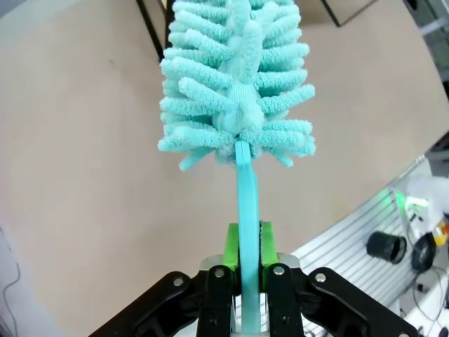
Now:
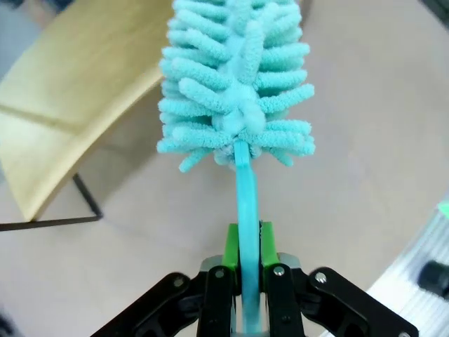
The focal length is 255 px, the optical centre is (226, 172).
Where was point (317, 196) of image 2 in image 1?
[335, 122]
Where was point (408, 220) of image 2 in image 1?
[384, 170]
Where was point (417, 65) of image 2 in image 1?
[412, 80]
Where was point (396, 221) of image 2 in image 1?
[377, 166]
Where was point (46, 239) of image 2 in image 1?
[91, 77]
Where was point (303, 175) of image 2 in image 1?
[330, 105]
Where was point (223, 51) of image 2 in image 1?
moved
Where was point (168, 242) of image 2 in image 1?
hidden
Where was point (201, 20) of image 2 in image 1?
moved
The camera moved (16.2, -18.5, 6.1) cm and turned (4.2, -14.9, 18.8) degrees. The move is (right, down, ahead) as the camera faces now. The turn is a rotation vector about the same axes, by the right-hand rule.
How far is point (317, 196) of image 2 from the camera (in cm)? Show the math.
Match in image 1: (335, 122)
Lens distortion: too large to triangulate
Depth ≈ 34.9 cm
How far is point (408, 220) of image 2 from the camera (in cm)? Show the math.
Match in image 1: (384, 170)
Lens distortion: too large to triangulate
Depth ≈ 33.5 cm
